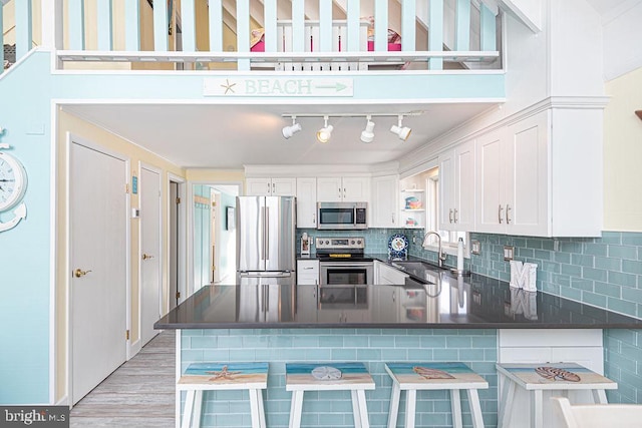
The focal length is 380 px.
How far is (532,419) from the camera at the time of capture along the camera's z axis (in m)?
1.73

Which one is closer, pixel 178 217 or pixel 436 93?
pixel 436 93

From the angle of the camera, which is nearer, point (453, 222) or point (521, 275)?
point (521, 275)

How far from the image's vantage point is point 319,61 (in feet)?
8.13

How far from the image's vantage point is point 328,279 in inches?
187

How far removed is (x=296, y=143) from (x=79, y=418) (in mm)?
2707

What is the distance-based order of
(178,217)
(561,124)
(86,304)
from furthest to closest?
1. (178,217)
2. (86,304)
3. (561,124)

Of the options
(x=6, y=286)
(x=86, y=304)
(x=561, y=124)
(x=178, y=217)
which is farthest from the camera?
(x=178, y=217)

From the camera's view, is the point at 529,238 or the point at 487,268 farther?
the point at 487,268

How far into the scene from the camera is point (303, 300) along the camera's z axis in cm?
229

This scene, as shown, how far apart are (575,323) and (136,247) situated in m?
3.70

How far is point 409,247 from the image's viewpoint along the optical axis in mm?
5090

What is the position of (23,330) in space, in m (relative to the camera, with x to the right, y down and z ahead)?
(-1.87, 0.73, 2.41)

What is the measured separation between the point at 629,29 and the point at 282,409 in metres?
2.58

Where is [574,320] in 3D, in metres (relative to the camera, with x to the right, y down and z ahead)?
(1.19, 0.50, 1.80)

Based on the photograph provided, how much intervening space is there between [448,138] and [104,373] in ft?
11.5

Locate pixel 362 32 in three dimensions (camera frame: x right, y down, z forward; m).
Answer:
(0.31, -1.36, 2.87)

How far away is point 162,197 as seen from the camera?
15.0 feet

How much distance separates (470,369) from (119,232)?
306 centimetres

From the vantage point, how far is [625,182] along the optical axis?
1.87m

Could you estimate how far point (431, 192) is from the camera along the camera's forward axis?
4.49m

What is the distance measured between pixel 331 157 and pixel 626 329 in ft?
10.4

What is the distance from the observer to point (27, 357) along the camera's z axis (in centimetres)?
241
